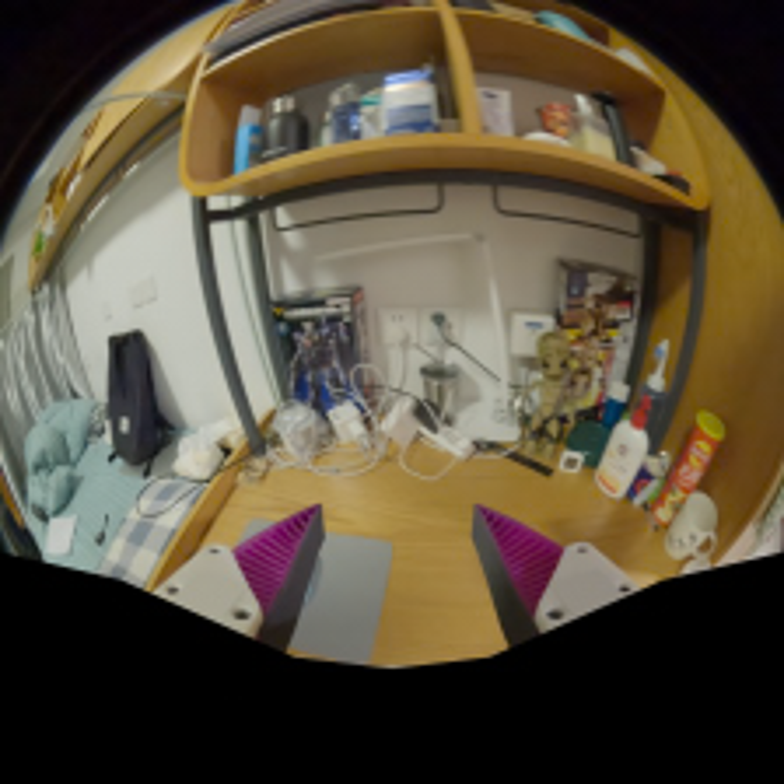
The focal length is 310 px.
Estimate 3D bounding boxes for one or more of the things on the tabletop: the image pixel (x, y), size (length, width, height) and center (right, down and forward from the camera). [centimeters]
- white power strip: [449, 439], [10.8, 4.2, 3.9], [11.3, 10.4, 60.2] cm

